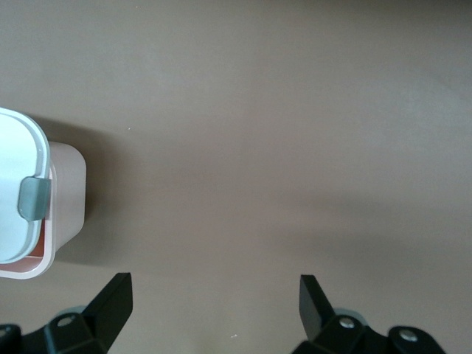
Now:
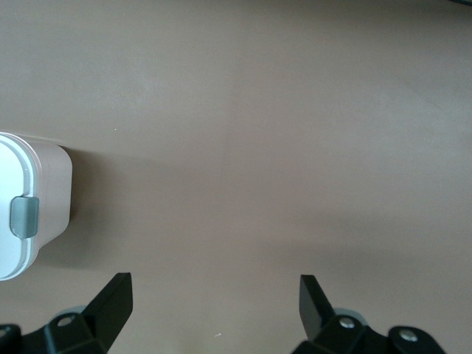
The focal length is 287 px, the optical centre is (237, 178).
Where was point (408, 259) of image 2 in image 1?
[432, 263]
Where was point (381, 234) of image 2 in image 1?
[404, 237]
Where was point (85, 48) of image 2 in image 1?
[97, 43]
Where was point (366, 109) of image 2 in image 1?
[393, 107]
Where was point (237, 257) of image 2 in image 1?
[253, 258]
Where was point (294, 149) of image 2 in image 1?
[315, 149]
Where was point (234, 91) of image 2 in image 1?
[252, 88]
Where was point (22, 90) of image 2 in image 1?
[35, 88]
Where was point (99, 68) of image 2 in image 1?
[111, 64]
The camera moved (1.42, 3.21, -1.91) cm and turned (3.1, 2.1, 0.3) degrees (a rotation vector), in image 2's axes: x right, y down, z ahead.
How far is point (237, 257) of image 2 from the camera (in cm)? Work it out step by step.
Match in image 1: (253, 258)
Lens distortion: small
Without the rotation = (253, 258) rotated by (-3.1, -2.1, -0.3) degrees = (243, 275)
Shift in y = 275 - 257 = 18 px
Pixels from centre = 275 - 178 = 97 px
Depth = (focal length * move down - pixels from centre * move ahead) / shift = (287 * 3.21 - 97 * (-1.91)) / 18 = (921.27 - (-185.27)) / 18 = 1106.54 / 18 = 61.5 cm
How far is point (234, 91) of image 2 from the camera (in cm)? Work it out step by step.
Match in image 1: (252, 88)
Lens distortion: small
Without the rotation = (252, 88) rotated by (-3.1, -2.1, -0.3) degrees = (241, 105)
Shift in y = 105 - 91 = 14 px
Pixels from centre = 105 - 178 = -73 px
Depth = (focal length * move down - pixels from centre * move ahead) / shift = (287 * 3.21 - (-73) * (-1.91)) / 14 = (921.27 - 139.43) / 14 = 781.84 / 14 = 55.8 cm
